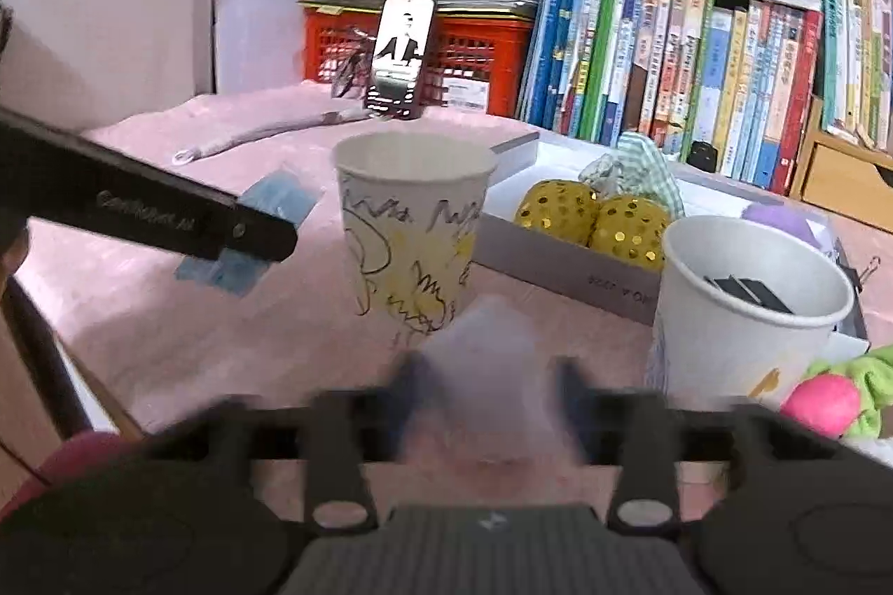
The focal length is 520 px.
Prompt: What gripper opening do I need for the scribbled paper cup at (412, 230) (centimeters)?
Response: 6 cm

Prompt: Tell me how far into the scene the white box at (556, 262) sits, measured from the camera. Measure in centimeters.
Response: 29 cm

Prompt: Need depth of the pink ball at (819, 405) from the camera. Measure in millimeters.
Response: 171 mm

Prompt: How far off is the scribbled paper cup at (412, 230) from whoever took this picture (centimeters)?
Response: 21 cm

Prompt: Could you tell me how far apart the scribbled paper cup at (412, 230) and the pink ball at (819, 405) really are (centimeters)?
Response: 18 cm

